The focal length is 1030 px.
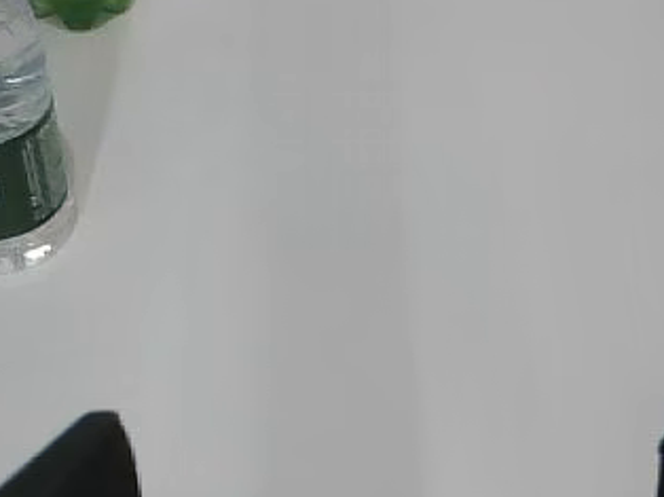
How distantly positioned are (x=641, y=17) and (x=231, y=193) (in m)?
0.27

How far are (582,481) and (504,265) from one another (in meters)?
0.11

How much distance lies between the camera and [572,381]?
1.377 feet

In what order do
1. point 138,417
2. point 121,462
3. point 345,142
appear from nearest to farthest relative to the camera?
1. point 121,462
2. point 138,417
3. point 345,142

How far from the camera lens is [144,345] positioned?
425mm

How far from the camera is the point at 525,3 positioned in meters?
0.58

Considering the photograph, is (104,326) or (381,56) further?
(381,56)

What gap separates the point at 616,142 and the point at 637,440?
0.17 m

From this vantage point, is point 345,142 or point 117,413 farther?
point 345,142

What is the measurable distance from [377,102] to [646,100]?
142 millimetres

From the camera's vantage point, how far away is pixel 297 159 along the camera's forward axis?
0.50 meters

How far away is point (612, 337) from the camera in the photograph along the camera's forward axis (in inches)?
17.14

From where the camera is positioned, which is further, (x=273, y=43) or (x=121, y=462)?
(x=273, y=43)

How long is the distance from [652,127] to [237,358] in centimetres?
24.9

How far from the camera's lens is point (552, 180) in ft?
1.62

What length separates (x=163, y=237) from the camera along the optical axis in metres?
0.46

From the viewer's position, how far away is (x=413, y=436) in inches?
15.78

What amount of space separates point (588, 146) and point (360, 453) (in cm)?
21.0

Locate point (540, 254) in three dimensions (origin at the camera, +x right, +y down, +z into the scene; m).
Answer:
(0.094, 0.003, 0.464)

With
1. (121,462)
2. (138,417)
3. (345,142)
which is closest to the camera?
(121,462)

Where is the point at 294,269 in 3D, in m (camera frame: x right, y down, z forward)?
(-0.016, 0.009, 0.453)

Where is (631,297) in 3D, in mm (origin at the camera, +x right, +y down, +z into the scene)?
(132, 21, 449)

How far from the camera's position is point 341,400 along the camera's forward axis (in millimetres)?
411
